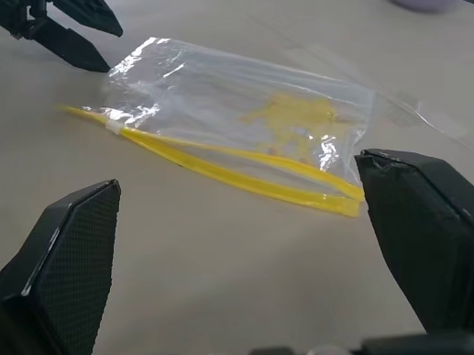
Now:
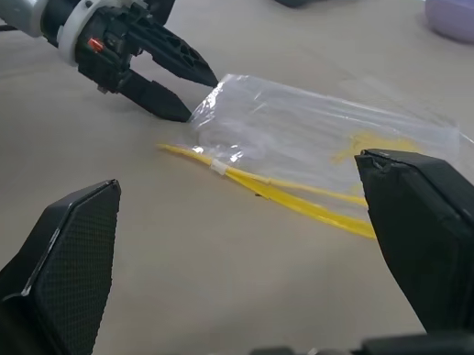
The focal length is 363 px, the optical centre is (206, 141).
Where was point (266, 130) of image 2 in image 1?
[179, 92]
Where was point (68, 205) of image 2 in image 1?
on the gripper
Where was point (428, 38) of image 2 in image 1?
[381, 6]
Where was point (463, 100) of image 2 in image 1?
[401, 66]
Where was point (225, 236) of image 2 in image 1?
hidden
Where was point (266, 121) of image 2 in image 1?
[182, 83]
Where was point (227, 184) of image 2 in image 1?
[121, 145]
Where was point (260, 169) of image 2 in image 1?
[162, 130]
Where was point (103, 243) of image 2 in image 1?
on the gripper
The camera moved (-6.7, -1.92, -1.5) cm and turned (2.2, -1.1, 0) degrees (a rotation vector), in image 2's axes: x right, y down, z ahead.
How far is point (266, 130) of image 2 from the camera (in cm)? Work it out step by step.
Match in image 1: (179, 92)
Lens distortion: small
With the camera's turn undone = (179, 92) rotated by (-2.2, 1.1, 0) degrees = (186, 106)
Shift in x = 186 - 266 = -80 px
Pixels from centre = 186 - 206 = -20 px
Depth = (focal length × move right - pixels from centre × move ahead) / shift = (363 × (-6.7) - (-20) × (-1.5)) / (-80) = (-2432.1 - 30) / (-80) = -2462.1 / (-80) = 30.8 cm
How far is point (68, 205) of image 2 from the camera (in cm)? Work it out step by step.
Match in image 1: it moves with the camera, so can't triangulate
Depth by eye ≈ 7.7 cm
